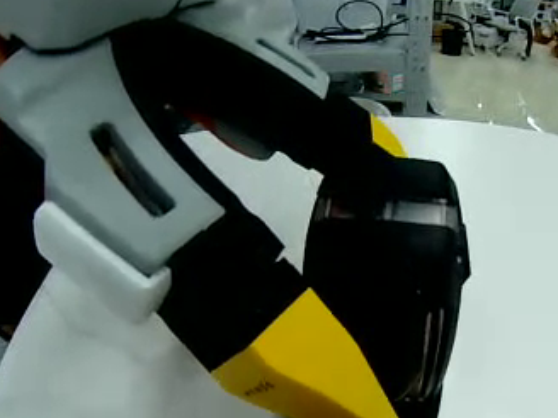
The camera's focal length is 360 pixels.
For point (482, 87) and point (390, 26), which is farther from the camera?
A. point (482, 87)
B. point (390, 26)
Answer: A
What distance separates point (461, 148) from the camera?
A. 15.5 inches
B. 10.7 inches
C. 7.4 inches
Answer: B
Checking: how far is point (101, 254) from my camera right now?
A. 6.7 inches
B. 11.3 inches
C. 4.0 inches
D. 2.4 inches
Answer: D
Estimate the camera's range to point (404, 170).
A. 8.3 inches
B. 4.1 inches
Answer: B
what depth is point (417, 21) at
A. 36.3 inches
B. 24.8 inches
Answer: B
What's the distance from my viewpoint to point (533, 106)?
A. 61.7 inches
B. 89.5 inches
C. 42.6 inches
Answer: B
